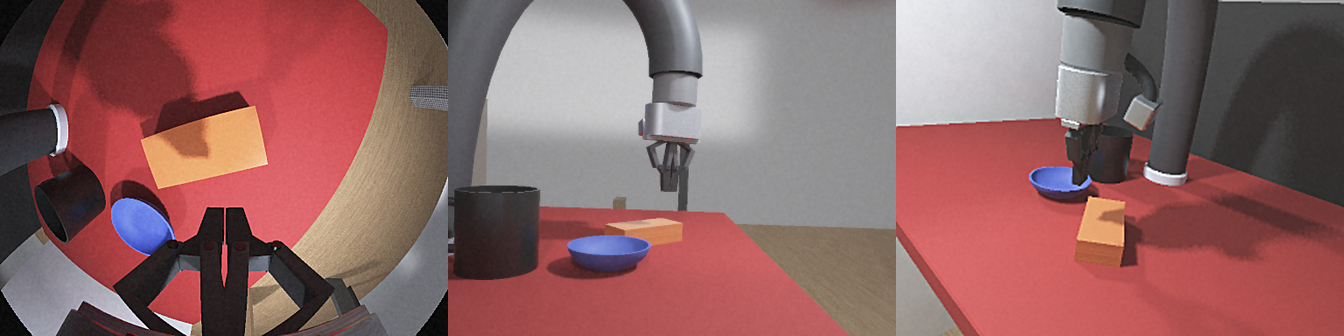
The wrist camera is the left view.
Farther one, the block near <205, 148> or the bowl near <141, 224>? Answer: bowl
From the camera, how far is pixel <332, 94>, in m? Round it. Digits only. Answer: 0.14
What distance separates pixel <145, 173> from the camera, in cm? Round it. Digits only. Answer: 18
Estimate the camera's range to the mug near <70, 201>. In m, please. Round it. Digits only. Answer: 0.13
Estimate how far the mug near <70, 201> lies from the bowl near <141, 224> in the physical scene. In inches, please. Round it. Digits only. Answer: 4
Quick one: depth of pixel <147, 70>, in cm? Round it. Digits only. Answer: 14
